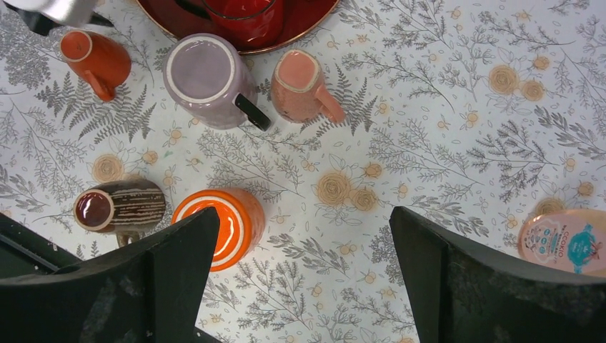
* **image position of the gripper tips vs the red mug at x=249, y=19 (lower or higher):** Lower
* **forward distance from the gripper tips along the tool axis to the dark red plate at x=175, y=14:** 33 centimetres
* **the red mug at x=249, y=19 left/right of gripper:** Left
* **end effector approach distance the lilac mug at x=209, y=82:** 19 centimetres
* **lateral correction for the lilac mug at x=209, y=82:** Left
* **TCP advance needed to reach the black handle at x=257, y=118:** 19 centimetres
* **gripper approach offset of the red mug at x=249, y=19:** 25 centimetres
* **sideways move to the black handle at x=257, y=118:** 5 centimetres to the left
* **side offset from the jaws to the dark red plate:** 17 centimetres to the left
